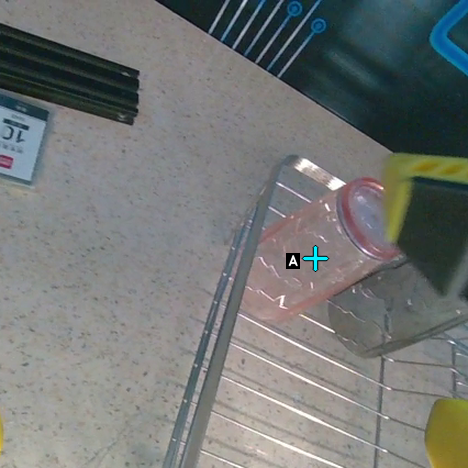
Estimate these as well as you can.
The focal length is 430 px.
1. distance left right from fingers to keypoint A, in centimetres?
right 7.4 centimetres
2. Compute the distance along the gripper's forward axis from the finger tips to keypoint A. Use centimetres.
21.0 centimetres
